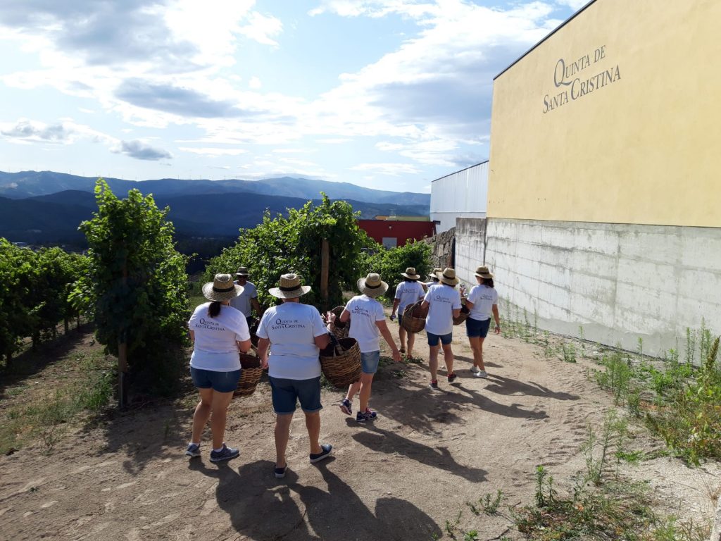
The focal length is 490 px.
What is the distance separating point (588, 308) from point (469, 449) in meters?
6.10

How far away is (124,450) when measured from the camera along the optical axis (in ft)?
17.6

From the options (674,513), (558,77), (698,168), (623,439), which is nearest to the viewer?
(674,513)

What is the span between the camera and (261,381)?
7680 millimetres

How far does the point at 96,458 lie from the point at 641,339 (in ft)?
26.9

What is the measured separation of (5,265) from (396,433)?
9627 mm

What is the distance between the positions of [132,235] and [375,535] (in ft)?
17.4

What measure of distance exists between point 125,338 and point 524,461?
5.60 metres

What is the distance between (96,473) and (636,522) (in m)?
4.74

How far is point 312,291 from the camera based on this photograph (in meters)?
8.27

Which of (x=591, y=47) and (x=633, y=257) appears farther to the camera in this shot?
(x=591, y=47)

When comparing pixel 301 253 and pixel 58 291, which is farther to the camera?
pixel 58 291

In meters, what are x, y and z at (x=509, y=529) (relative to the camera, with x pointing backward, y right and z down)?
(-3.53, 1.08, 1.88)

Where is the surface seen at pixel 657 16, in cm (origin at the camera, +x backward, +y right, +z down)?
(-819, 500, -426)

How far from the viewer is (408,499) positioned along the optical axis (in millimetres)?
3988

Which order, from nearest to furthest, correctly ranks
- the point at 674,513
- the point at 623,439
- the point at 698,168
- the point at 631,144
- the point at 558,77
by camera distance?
the point at 674,513 < the point at 623,439 < the point at 698,168 < the point at 631,144 < the point at 558,77

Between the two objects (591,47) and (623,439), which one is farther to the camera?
(591,47)

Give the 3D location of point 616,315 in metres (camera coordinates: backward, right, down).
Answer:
(-8.95, 4.70, 0.82)

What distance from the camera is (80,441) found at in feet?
18.6

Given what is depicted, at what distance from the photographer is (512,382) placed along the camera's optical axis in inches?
287

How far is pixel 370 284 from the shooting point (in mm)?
5734

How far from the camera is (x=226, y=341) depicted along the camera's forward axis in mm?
4434

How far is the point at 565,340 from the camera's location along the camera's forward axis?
10289 millimetres
